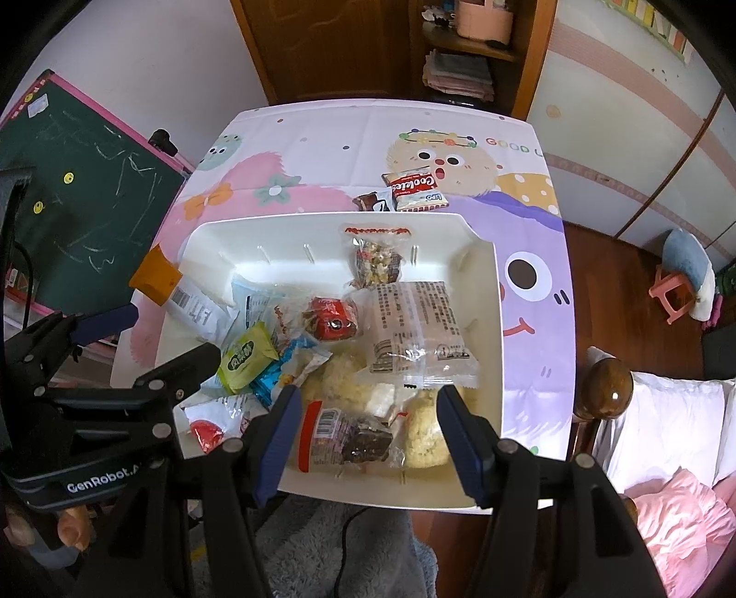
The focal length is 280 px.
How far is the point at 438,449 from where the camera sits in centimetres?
22.5

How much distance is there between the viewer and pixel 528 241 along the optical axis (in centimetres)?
31.7

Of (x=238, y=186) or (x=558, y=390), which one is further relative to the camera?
(x=238, y=186)

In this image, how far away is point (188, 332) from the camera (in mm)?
267

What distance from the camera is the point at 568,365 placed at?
26.5 cm

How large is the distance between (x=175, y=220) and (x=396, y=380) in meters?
0.47

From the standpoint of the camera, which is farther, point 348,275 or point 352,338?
point 348,275

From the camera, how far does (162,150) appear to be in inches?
20.18

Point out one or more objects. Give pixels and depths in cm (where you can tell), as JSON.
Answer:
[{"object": "long clear printed bag", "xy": [416, 329]}, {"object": "red round packet", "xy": [331, 317], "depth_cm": 25.2}]

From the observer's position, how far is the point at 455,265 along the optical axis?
0.30 metres

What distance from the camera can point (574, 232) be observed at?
1.06 m

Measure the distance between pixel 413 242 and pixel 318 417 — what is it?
19.2cm

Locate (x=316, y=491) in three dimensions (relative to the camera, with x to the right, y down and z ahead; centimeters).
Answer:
(-4.1, 13.4, 18.4)

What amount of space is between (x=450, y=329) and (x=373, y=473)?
0.498 ft

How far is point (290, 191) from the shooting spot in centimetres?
37.9

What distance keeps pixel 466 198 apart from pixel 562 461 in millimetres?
356

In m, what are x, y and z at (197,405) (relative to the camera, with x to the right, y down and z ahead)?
(-0.151, 0.078, 0.206)

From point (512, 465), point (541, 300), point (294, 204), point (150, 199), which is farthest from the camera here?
point (150, 199)
